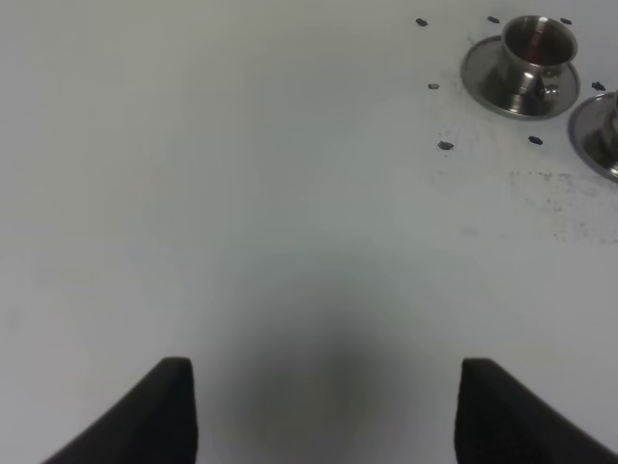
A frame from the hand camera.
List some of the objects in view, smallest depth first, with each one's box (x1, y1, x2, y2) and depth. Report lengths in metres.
- metal saucer: [569, 93, 618, 182], 0.451 m
- metal cup: [496, 15, 577, 103], 0.458 m
- metal saucer: [461, 36, 579, 120], 0.471 m

